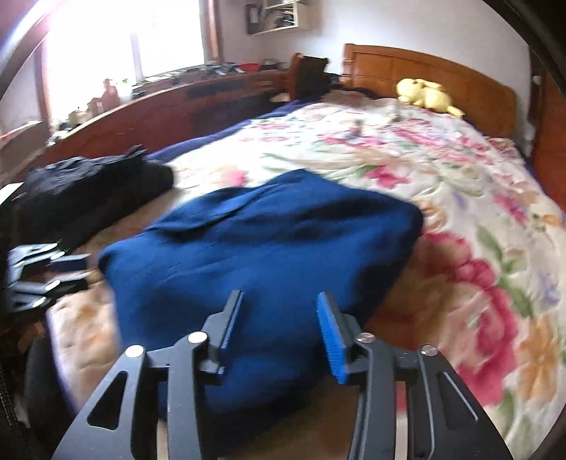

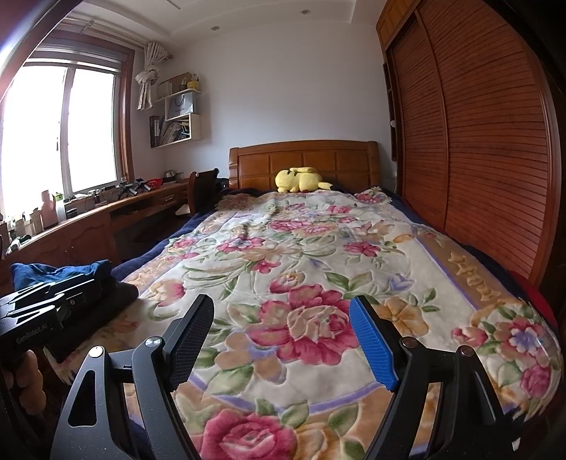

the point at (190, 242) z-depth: 1.002 metres.
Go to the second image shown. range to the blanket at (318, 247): 0.793 metres.
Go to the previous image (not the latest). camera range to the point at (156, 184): 0.414 metres.
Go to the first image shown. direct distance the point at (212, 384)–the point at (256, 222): 0.170 metres.
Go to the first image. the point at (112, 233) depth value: 0.348 metres.
